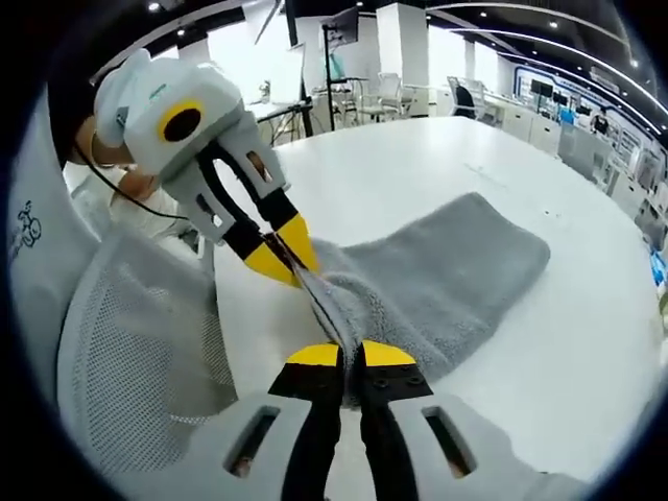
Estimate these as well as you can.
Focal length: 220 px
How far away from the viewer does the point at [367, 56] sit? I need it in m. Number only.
3.589
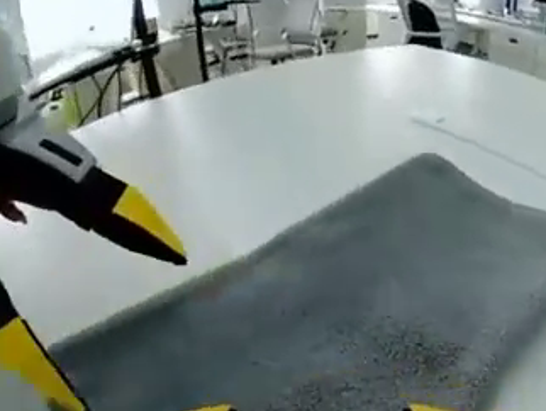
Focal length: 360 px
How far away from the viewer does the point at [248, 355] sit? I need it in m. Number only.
0.181
